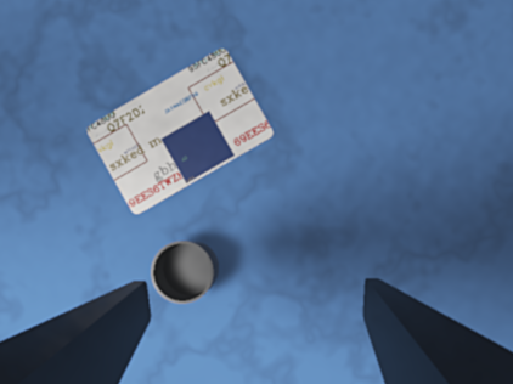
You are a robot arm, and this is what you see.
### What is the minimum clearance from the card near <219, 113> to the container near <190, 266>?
2.4 centimeters

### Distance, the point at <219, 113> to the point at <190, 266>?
8.2 centimeters

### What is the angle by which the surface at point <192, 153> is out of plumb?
90°

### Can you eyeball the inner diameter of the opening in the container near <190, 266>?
2.8 centimeters

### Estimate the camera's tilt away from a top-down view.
7°

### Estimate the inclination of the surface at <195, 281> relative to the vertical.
90°

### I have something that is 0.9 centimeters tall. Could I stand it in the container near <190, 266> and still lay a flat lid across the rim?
Yes

